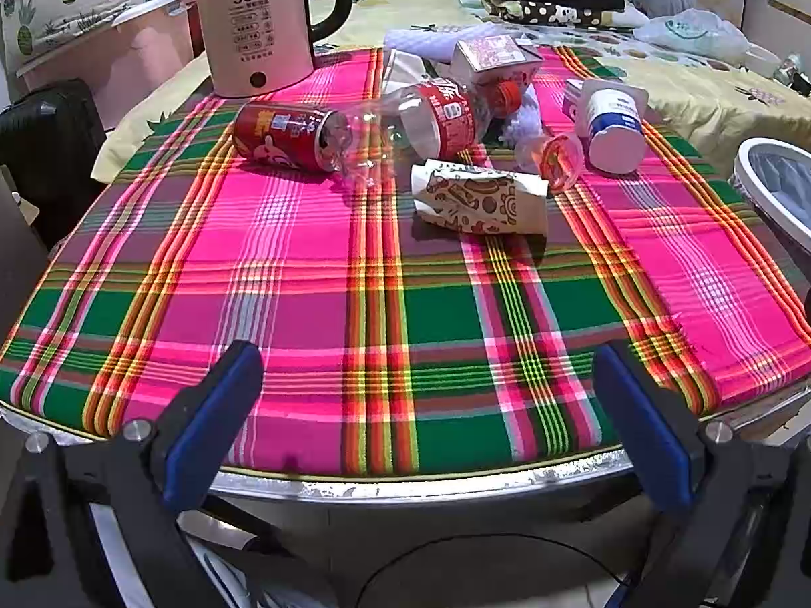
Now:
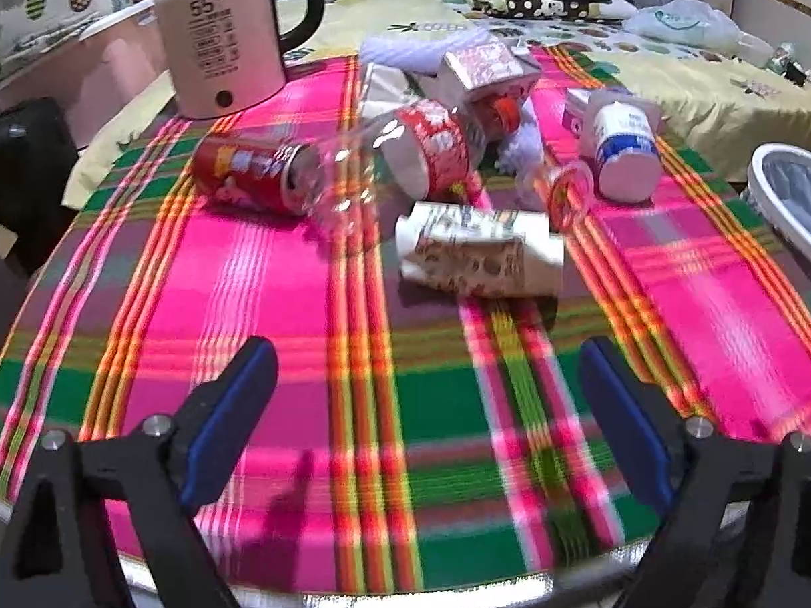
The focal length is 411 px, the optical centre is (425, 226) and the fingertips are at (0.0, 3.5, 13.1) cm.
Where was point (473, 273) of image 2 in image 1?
[474, 211]
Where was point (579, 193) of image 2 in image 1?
[570, 163]
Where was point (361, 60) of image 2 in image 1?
[384, 50]
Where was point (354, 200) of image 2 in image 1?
[375, 161]
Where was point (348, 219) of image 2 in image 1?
[369, 175]
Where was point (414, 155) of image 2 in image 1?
[428, 123]
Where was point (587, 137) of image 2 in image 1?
[582, 119]
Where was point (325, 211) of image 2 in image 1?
[350, 168]
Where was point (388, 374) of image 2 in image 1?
[398, 291]
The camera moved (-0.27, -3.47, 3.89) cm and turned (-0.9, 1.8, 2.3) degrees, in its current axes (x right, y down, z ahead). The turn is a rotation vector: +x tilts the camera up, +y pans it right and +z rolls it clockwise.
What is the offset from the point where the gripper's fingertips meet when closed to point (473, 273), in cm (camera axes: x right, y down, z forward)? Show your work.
Match in image 1: (474, 211)
Lens distortion: small
Corrected for the turn = (474, 211) rotated by (0.9, -1.8, -2.3) degrees = (460, 203)
Parallax in y = 203 - 273 = -70 px
Pixels from centre = 203 - 226 = -23 px
Depth = (focal length × move down - pixels from centre × move ahead) / parallax = (411 × (-3.47) - (-23) × 3.89) / (-70) = (-1426.17 - (-89.47)) / (-70) = -1336.7 / (-70) = 19.1 cm
Right of the camera = (x - centre x) × depth / focal length = (473 - 425) × 19.1 / 411 = 2.2 cm
Down from the camera = (y - centre y) × depth / focal length = (273 - 226) × 19.1 / 411 = 2.2 cm
Offset = (right, down, depth) - fingertips = (2.2, 2.2, 19.1) - (0.0, 3.5, 13.1) = (2.2, -1.3, 6.0) cm
Between the fingers? no
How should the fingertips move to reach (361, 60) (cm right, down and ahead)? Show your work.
Match in image 1: (384, 50)
Lens distortion: too large to triangulate
Depth by eye ≈ 30.5 cm
Right of the camera ≈ -5.1 cm
Down from the camera ≈ -13.2 cm
Offset = (right, down, depth) - fingertips = (-5.1, -13.2, 30.5) - (0.0, 3.5, 13.1) = (-5.1, -16.7, 17.4) cm
Between the fingers? no
